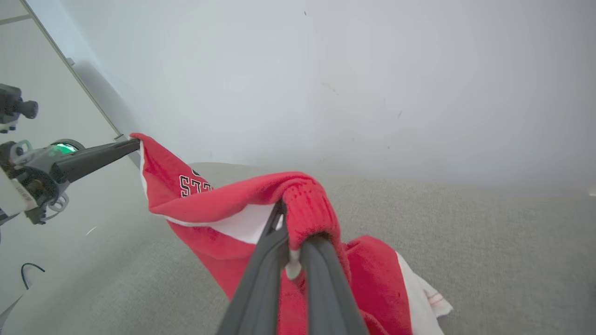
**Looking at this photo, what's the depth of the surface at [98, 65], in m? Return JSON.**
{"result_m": 0.817}

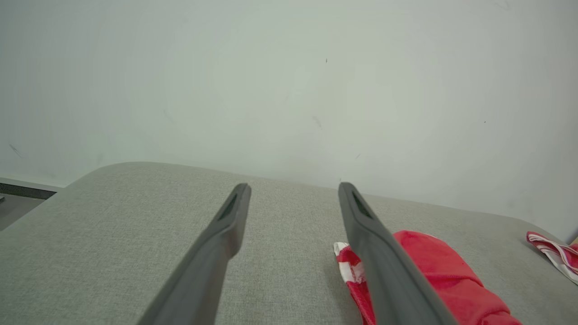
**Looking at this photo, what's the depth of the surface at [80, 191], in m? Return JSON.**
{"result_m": 0.283}

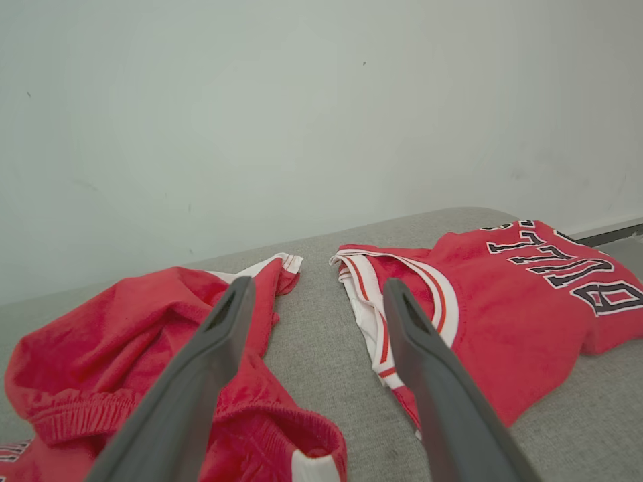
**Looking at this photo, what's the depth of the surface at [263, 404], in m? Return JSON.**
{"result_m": 0.157}

